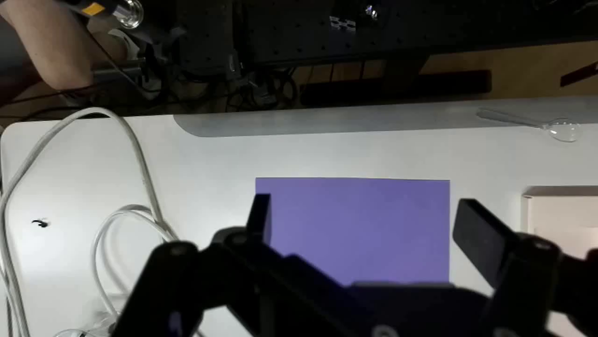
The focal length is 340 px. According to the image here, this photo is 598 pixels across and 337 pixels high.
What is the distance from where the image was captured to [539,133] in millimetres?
413

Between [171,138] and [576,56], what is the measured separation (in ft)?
4.01

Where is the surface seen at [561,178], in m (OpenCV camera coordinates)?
(0.313, 0.010, 0.413)

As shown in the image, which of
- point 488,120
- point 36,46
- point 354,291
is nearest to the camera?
point 354,291

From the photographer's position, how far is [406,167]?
44.6 cm

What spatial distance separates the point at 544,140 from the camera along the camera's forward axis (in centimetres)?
41.3

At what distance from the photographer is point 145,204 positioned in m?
0.52

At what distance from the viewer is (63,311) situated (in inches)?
22.01

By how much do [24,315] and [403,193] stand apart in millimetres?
644

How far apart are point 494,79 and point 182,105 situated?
3.387ft

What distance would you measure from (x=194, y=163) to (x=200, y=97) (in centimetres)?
71.4

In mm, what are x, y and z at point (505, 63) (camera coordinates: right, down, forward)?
(659, -343, 1105)

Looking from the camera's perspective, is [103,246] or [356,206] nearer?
[356,206]

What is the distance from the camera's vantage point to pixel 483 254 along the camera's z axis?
13.6cm

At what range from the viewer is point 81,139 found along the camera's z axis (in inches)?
20.94

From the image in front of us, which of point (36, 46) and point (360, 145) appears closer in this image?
point (360, 145)

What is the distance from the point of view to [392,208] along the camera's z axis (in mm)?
453

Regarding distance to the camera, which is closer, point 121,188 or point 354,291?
point 354,291

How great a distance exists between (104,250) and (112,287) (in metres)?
0.06

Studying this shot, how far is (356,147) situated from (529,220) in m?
0.23

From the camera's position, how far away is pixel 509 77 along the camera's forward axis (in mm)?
1105

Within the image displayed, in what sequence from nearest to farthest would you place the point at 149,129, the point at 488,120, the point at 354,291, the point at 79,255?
the point at 354,291 → the point at 488,120 → the point at 149,129 → the point at 79,255

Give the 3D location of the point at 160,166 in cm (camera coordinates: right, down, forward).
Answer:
(-21.1, -0.5, 51.3)
